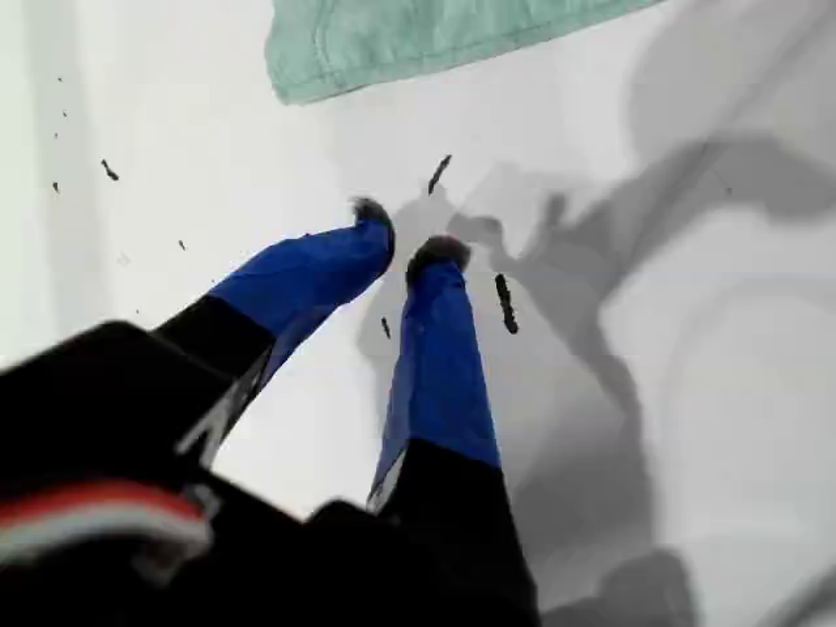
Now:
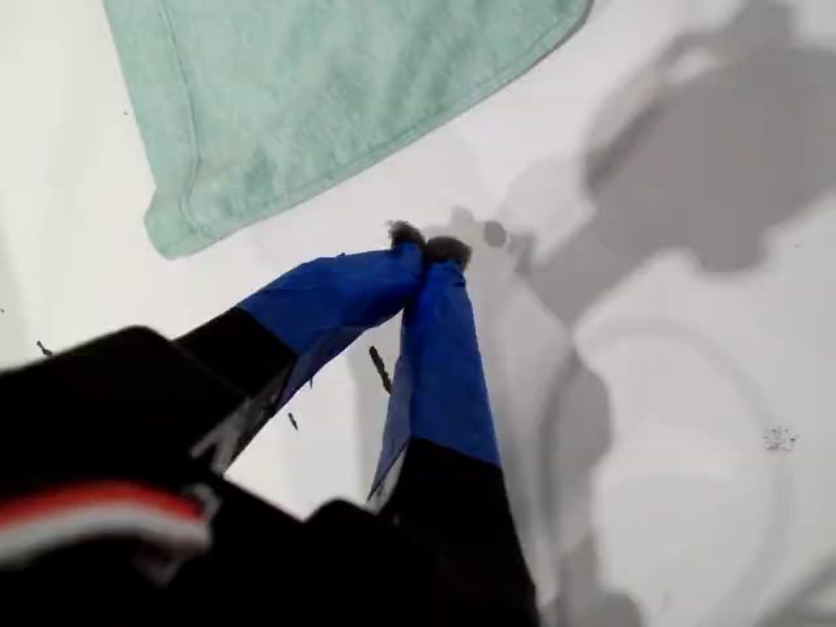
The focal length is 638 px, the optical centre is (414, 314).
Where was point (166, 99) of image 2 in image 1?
out of view
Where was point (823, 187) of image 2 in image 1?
out of view
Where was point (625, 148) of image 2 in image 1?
out of view
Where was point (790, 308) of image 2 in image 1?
out of view
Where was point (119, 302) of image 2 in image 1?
[217, 140]
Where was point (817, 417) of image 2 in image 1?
out of view
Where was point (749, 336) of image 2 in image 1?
out of view
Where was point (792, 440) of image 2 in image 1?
out of view
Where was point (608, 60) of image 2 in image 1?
out of view
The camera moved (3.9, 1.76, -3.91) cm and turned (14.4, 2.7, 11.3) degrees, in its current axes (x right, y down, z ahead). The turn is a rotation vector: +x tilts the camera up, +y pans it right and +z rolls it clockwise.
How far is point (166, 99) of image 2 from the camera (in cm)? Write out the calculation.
Match in image 1: out of view, so can't triangulate
Estimated depth ≈ 26.8 cm
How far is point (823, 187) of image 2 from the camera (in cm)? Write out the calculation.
Match in image 1: out of view, so can't triangulate
Estimated depth ≈ 17.0 cm
